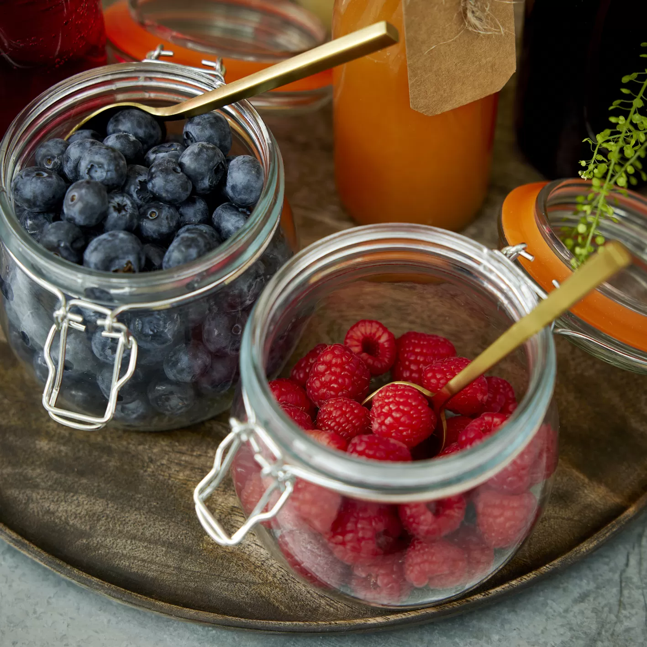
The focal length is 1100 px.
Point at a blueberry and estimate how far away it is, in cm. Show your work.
Pixel: (115, 253)
Edges: (83, 254), (143, 252)
Apparent size = sqrt((143 - 83)^2 + (254 - 252)^2) = 60 px
Physical size ≈ 2.0 cm
Distance from the camera = focal length * physical size / apparent size = 1100 * 2.0 / 60 = 36.7 cm
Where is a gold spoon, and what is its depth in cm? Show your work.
Pixel: (265, 76)
Edges: (65, 138), (397, 34)
Apparent size = sqrt((397 - 65)^2 + (138 - 34)^2) = 348 px
Physical size ≈ 11.7 cm
Distance from the camera = focal length * physical size / apparent size = 1100 * 11.7 / 348 = 37.0 cm
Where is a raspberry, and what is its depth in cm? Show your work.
Pixel: (364, 532)
Edges: (328, 544), (399, 520)
Apparent size = sqrt((399 - 328)^2 + (544 - 520)^2) = 75 px
Physical size ≈ 2.3 cm
Distance from the camera = focal length * physical size / apparent size = 1100 * 2.3 / 75 = 33.7 cm
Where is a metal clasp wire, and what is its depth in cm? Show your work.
Pixel: (222, 471)
Edges: (219, 544), (262, 429)
Apparent size = sqrt((262 - 219)^2 + (544 - 429)^2) = 123 px
Physical size ≈ 3.8 cm
Distance from the camera = focal length * physical size / apparent size = 1100 * 3.8 / 123 = 34.0 cm
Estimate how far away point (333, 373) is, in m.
0.382
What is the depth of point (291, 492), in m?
0.344
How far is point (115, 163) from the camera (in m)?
0.382
